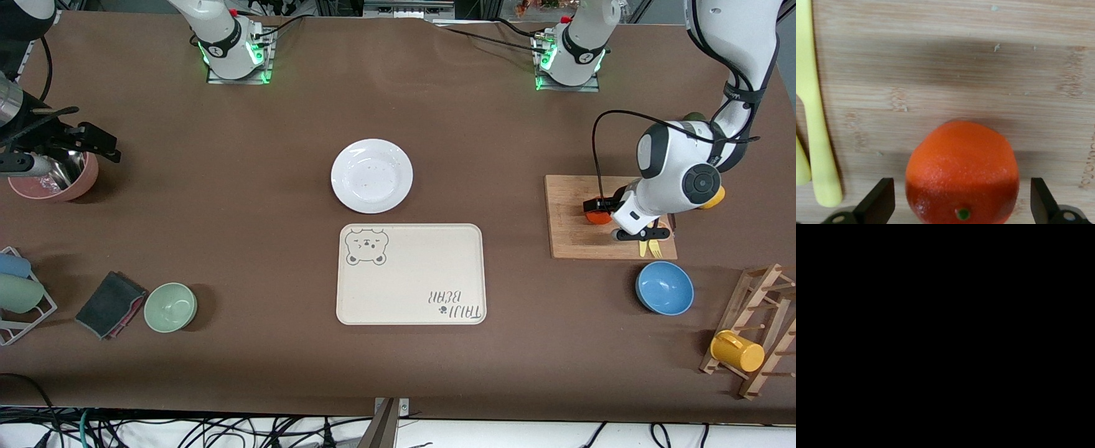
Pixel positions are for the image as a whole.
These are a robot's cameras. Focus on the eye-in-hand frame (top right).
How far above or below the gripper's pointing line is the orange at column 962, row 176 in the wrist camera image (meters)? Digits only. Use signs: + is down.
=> -0.020
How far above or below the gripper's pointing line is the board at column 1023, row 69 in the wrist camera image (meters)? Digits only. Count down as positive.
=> -0.080
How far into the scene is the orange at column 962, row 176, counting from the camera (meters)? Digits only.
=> 0.128
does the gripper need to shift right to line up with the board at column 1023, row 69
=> yes
